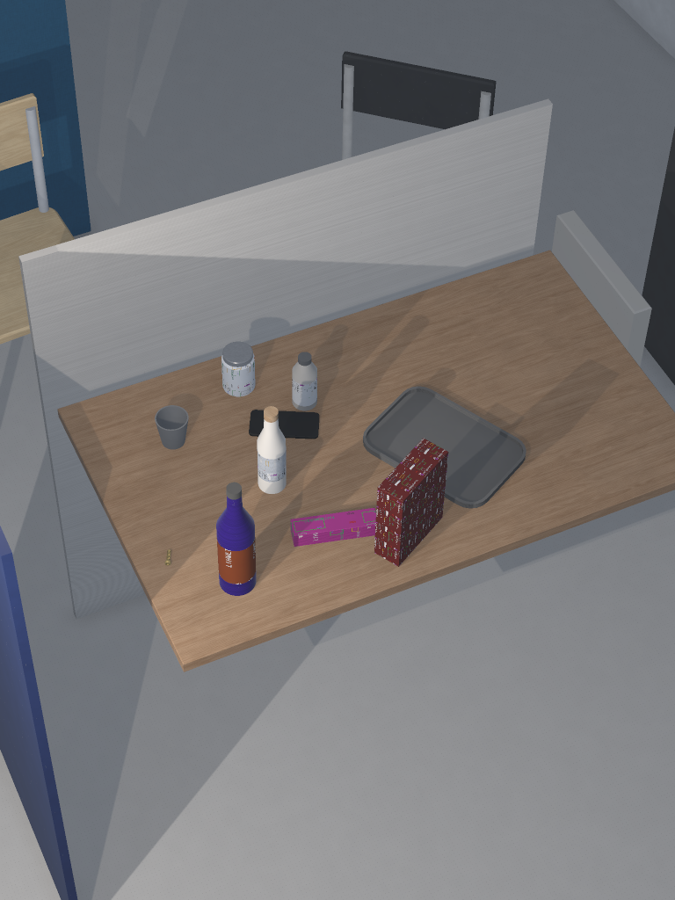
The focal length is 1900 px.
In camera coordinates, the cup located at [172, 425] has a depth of 4.1 m.
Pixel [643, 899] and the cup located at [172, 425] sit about 1.6 m from each other.
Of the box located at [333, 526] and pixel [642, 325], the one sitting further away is pixel [642, 325].
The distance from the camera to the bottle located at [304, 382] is 4.1 m.
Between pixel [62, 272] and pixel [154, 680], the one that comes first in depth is pixel [62, 272].
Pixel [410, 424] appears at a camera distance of 4.2 m.
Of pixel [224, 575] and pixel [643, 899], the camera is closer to pixel [224, 575].
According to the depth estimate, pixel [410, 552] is 3.9 m from the camera.
